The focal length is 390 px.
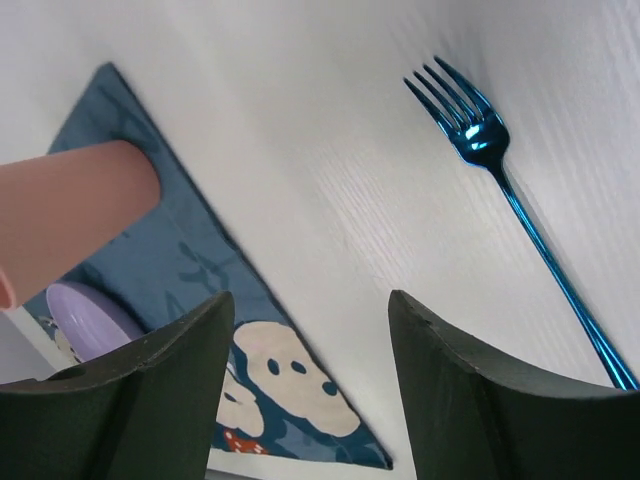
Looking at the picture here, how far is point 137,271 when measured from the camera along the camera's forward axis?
0.401 metres

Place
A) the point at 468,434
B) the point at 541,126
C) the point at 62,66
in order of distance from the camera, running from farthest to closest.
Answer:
the point at 62,66
the point at 541,126
the point at 468,434

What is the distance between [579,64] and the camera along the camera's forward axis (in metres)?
0.151

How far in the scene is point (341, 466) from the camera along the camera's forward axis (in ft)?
1.336

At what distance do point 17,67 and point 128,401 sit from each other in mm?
388

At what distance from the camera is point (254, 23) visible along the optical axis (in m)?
0.207

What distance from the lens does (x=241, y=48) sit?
21.8cm

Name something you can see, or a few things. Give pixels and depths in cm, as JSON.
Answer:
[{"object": "cup", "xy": [70, 209], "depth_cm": 24.8}]

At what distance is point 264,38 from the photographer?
208mm

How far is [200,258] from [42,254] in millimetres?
120

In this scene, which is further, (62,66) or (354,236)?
(62,66)

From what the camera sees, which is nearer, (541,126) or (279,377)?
(541,126)

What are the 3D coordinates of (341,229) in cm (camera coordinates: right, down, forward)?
(1.4, -0.9, 24.9)

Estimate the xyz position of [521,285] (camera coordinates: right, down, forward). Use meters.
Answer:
(0.108, 0.023, 0.209)

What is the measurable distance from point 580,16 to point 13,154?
496 mm

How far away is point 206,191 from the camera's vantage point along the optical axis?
0.292 meters

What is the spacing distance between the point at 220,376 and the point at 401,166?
13.9cm

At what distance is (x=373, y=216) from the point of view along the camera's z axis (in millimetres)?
232
